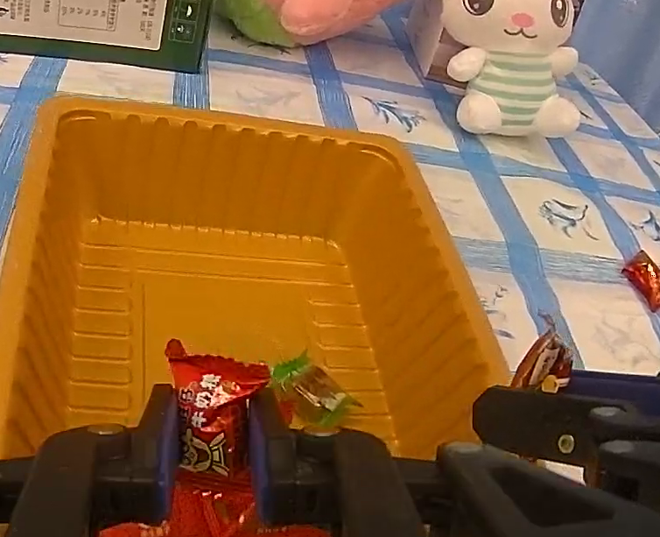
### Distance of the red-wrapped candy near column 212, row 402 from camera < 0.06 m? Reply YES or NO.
NO.

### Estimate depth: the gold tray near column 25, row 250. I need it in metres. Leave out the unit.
0.245

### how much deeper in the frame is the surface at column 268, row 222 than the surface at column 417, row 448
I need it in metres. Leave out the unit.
0.088

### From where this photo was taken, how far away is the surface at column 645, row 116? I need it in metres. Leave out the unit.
0.871

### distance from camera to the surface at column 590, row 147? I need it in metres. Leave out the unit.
0.628

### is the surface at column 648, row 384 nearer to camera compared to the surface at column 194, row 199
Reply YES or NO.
YES.

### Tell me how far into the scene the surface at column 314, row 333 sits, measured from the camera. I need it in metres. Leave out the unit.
0.349

